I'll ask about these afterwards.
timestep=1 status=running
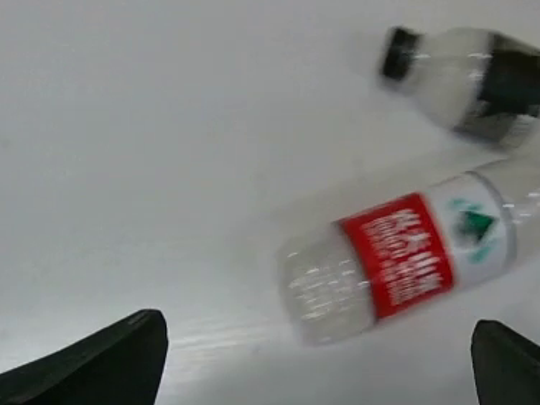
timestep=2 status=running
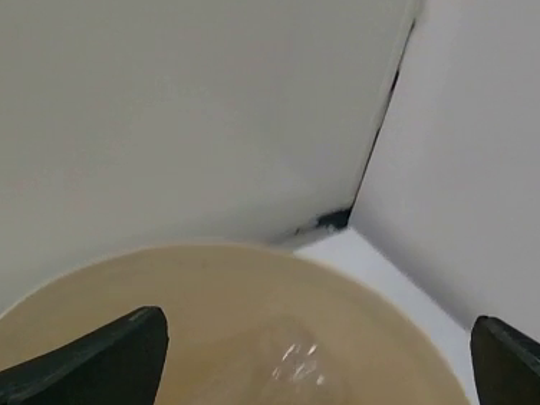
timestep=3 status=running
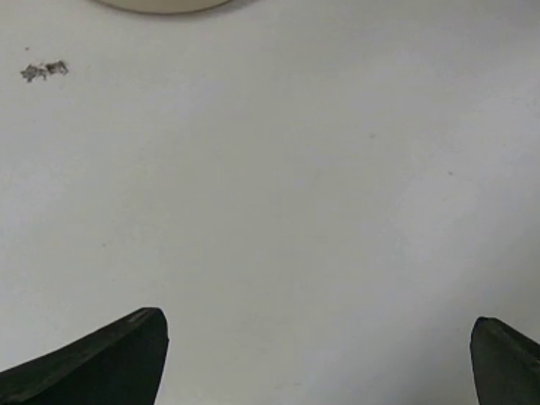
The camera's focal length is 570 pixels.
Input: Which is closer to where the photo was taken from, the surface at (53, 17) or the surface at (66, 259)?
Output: the surface at (66, 259)
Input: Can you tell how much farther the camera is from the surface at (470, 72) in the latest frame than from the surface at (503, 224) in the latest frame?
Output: 5.8 cm
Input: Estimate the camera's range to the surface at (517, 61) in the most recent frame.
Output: 44.9 cm
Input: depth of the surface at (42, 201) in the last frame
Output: 37.1 cm
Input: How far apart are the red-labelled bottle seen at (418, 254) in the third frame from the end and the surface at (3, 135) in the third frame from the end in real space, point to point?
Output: 25.1 cm
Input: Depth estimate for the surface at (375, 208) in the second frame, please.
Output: 73.6 cm
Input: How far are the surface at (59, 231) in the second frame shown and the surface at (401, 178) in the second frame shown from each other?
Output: 39.0 cm
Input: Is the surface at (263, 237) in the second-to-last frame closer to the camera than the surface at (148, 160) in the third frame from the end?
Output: nope
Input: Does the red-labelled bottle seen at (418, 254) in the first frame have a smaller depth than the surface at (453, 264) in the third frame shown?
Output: yep
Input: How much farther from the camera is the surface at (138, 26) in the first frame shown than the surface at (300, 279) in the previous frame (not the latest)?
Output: 6.4 cm
